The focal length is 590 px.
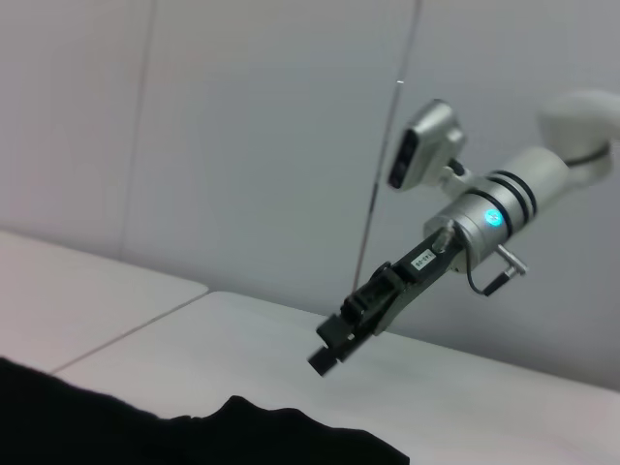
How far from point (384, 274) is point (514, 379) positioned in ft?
1.092

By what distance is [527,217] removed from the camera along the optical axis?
0.536 metres

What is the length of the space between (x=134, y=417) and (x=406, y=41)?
22.44 inches

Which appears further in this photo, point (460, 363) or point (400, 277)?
point (460, 363)

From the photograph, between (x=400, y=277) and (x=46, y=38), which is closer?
(x=400, y=277)

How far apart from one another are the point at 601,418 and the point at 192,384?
0.450 meters

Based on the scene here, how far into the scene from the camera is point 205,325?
73.7 cm

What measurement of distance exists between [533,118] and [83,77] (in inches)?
25.49

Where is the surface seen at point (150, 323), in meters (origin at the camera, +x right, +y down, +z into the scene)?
(-0.184, 0.105, 0.713)

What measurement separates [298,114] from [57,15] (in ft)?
1.303

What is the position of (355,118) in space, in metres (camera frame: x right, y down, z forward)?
(0.071, -0.162, 0.817)

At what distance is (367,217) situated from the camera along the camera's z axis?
842mm

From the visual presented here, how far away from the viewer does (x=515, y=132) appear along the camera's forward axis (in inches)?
30.32

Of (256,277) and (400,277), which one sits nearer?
(400,277)

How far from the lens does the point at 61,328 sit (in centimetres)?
65.4

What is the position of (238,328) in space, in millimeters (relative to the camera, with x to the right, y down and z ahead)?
(-82, 118, 745)

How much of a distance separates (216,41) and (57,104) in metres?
0.277

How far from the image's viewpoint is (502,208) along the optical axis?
0.527 meters

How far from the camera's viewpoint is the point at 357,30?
0.794 metres

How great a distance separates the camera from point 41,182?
953mm

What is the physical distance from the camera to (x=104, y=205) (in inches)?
36.90
